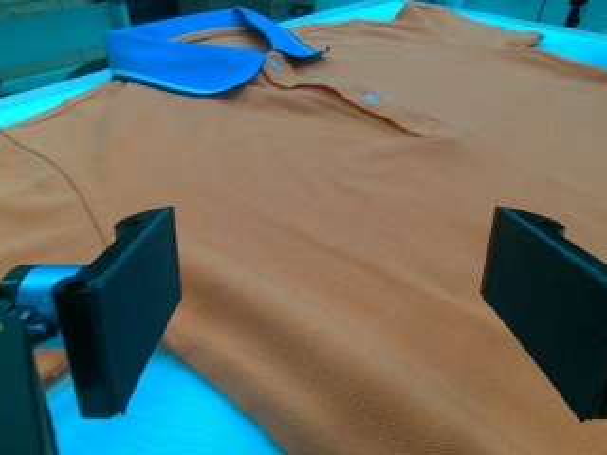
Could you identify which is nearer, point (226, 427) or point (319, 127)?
point (226, 427)

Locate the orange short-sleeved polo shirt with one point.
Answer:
[349, 218]

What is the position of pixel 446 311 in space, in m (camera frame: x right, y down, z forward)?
(0.054, 0.032, 0.157)

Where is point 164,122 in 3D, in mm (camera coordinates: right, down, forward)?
(-95, -72, 276)

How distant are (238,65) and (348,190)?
0.159m

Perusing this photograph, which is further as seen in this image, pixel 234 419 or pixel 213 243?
pixel 213 243

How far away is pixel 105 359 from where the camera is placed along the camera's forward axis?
69mm

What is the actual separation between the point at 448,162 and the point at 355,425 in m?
0.170

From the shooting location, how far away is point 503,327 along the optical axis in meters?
0.153

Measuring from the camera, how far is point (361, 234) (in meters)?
0.191

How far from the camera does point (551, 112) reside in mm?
300

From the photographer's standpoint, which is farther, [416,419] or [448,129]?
[448,129]

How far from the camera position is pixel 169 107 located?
0.294 m

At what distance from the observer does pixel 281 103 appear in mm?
291

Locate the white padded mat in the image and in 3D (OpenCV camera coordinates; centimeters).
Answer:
(169, 406), at (-4.1, 5.5, 12.5)

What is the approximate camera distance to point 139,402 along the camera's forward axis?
125 mm

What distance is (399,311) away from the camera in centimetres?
15.6

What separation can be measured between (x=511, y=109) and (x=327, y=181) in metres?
0.170

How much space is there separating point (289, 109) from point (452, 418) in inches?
8.77
